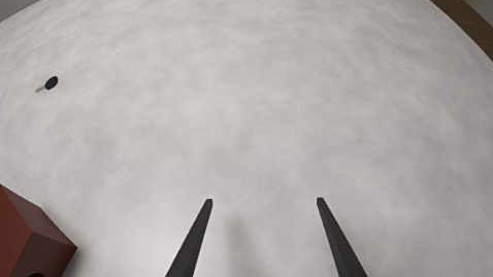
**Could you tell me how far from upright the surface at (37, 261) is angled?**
About 0 deg

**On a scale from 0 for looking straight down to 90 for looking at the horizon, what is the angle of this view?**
About 32 deg

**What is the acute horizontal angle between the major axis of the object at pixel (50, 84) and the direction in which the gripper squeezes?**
About 26 deg

